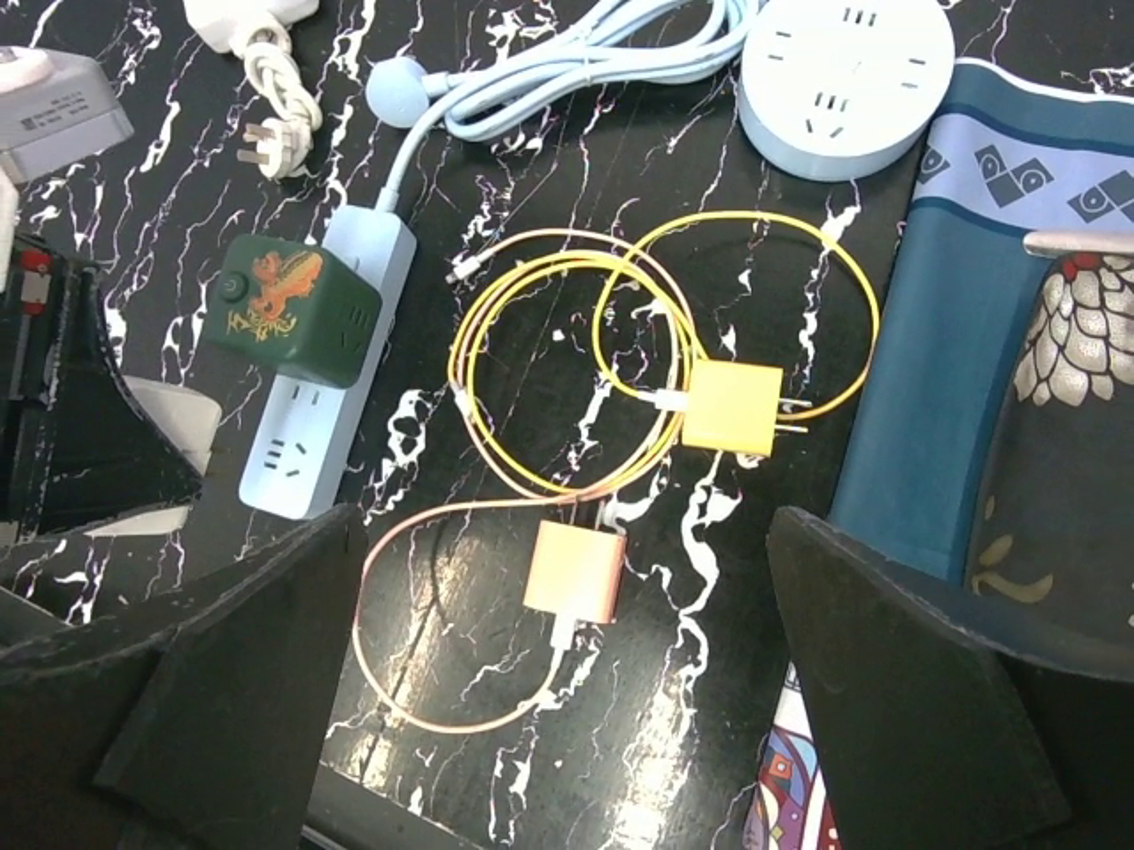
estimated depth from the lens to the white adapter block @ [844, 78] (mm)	338
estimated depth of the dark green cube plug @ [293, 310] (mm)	313
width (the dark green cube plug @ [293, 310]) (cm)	7.7
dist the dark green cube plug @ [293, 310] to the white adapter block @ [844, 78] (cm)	28.7
